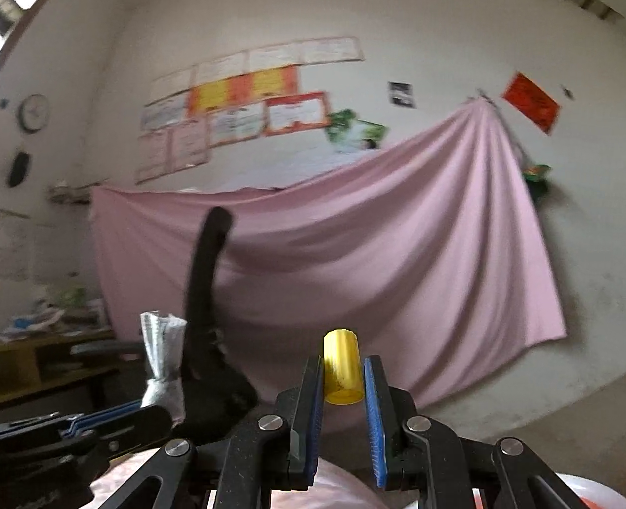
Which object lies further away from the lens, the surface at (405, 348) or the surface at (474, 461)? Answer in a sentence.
The surface at (405, 348) lies farther out.

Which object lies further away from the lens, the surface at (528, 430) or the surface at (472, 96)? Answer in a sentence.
The surface at (472, 96) lies farther out.

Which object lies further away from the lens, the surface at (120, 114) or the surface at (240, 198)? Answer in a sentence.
The surface at (120, 114) lies farther out.

